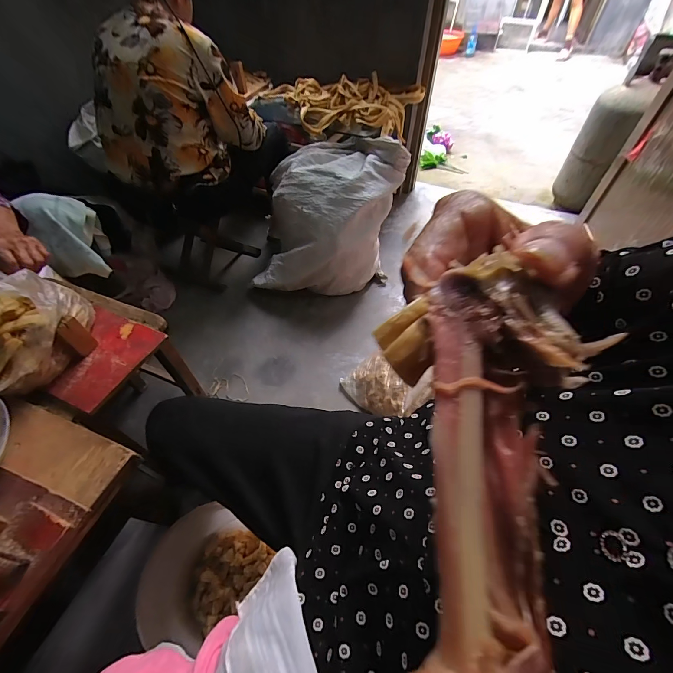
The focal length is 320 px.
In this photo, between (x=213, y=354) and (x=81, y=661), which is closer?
(x=81, y=661)

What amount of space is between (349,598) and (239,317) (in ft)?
3.409

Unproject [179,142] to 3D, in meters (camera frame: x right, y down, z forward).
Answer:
(-0.441, -0.545, 0.896)

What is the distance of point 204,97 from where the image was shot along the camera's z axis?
0.895 metres

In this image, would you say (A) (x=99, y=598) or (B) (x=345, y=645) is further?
(A) (x=99, y=598)

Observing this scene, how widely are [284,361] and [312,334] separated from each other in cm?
14.2

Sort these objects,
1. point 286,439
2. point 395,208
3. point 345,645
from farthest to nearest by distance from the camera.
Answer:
point 395,208, point 286,439, point 345,645

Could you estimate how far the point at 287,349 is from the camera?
43.31 inches

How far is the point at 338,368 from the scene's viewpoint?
3.514ft

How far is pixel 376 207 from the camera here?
105.8 centimetres

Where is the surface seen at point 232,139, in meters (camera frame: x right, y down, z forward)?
(-0.332, -0.629, 1.021)

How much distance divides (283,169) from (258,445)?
39.02 inches

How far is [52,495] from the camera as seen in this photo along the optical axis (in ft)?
1.263

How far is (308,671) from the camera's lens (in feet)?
0.847

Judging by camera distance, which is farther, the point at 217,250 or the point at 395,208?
the point at 395,208

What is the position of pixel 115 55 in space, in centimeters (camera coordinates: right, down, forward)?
(-54.7, -69.4, 79.0)

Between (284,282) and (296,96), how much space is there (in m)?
0.732

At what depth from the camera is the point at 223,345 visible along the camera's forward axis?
1120 mm

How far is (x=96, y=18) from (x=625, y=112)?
1995mm

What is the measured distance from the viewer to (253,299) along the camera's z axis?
1.246 meters

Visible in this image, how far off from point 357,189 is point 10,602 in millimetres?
1081

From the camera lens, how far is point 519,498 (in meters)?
0.064

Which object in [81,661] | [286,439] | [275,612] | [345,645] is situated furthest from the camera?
[81,661]
